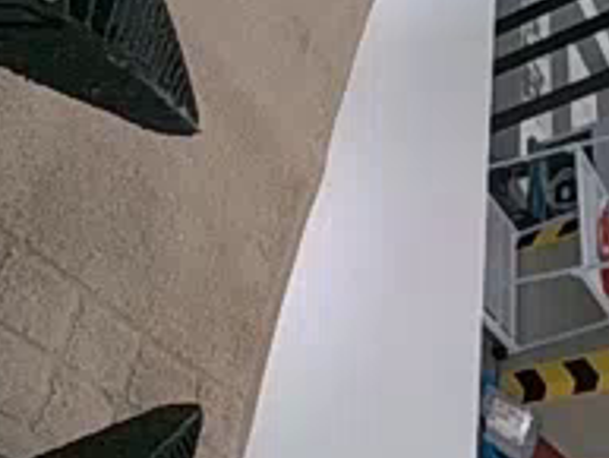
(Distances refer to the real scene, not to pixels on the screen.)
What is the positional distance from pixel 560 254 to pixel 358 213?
223.6cm

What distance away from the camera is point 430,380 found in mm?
446

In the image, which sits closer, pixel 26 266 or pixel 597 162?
pixel 26 266

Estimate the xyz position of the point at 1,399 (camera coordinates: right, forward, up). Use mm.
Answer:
(-90, 229, -52)

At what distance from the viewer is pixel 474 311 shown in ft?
1.719

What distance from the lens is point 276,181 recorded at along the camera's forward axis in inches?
14.51

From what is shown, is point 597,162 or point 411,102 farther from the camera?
point 597,162

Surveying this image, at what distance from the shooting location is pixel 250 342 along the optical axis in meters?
0.318

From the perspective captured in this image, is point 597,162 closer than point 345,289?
No

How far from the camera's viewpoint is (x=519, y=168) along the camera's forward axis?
9.301ft

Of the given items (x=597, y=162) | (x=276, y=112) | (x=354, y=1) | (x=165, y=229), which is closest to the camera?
(x=165, y=229)

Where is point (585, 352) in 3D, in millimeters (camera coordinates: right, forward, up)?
(930, 2141, -410)

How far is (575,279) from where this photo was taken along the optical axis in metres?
2.333

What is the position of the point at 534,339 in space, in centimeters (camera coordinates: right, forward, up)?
(80.9, 230.9, -39.0)

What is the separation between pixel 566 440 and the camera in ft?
8.078

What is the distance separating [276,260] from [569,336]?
209.2 centimetres

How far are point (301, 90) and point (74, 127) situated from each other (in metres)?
0.157

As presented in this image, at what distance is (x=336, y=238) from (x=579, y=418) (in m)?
2.230

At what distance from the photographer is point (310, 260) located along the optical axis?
1.295ft

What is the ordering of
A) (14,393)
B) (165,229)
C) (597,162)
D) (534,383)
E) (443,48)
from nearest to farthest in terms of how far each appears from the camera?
(14,393), (165,229), (443,48), (534,383), (597,162)

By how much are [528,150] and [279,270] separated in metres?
2.833

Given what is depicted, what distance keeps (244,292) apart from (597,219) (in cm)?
206.8

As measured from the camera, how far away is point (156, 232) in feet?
0.983
